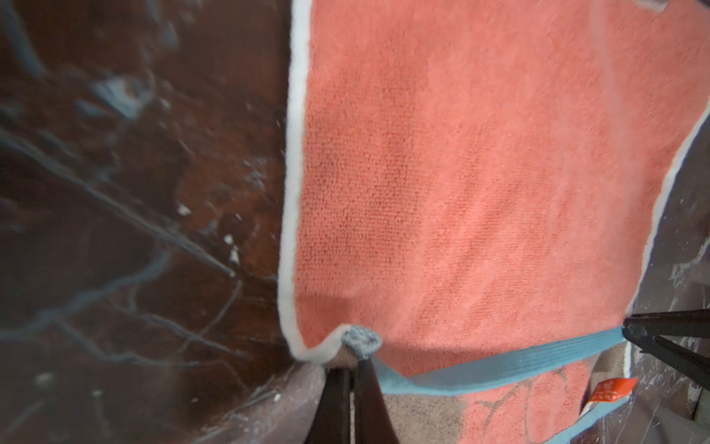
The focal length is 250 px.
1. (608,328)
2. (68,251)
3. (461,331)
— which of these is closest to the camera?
(68,251)

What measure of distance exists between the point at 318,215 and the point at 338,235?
0.033ft

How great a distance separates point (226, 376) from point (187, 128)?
81 millimetres

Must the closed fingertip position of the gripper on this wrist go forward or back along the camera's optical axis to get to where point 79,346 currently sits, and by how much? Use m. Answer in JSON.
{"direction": "back", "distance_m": 0.020}

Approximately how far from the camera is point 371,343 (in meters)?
0.091

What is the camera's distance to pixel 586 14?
11.4cm

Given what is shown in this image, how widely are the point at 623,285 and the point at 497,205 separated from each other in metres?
0.151

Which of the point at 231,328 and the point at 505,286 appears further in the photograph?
the point at 505,286

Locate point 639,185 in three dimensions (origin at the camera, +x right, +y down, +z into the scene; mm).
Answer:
(180, -21, 157)

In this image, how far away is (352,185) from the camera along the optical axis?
91 mm

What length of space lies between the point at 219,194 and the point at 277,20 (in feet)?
0.188

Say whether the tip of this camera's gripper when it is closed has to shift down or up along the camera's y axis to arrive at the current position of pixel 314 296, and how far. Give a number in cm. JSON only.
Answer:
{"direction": "up", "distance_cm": 2.4}

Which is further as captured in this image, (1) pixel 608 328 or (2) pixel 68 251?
(1) pixel 608 328

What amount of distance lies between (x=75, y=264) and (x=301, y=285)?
0.065 meters

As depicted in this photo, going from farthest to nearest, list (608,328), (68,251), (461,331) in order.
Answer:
1. (608,328)
2. (461,331)
3. (68,251)

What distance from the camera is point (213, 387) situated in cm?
8.9

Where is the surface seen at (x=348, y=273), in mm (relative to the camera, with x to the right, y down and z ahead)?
(-2, 19, 97)

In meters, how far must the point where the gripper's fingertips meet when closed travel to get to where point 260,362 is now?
0.035

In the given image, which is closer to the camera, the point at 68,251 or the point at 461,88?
the point at 68,251

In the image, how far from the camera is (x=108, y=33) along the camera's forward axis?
68mm

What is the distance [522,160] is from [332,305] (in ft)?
0.337

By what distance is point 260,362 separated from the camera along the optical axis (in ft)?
0.310

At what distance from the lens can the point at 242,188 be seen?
8.5cm

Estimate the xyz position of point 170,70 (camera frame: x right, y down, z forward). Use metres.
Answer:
(-0.054, -0.042, 0.074)

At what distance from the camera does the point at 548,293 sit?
0.140 meters

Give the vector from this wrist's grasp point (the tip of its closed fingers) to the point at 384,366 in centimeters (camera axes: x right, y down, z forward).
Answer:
(1.4, 0.8, 1.4)

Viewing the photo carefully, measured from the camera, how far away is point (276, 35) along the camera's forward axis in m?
0.083
